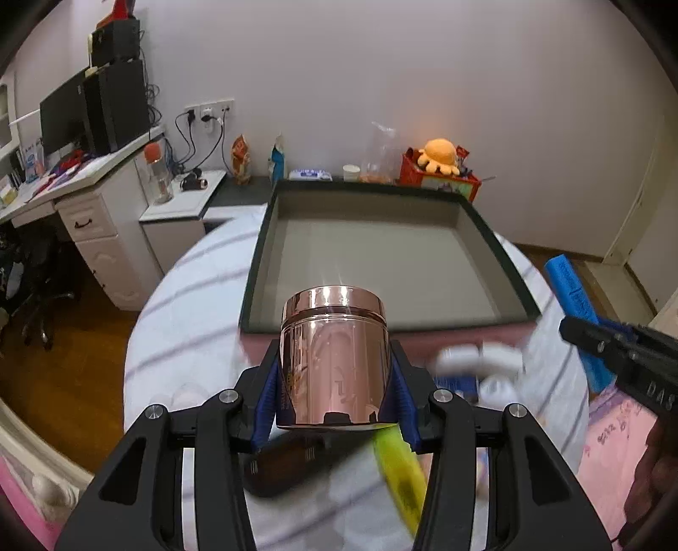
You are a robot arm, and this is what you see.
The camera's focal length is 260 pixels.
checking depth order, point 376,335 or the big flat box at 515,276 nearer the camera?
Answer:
Point 376,335
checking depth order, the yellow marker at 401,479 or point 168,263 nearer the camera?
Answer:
The yellow marker at 401,479
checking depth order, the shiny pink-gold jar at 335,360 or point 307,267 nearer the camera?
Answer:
The shiny pink-gold jar at 335,360
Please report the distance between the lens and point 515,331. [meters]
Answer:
0.207m
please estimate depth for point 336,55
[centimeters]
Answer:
76.9cm
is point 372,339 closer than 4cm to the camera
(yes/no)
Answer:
No
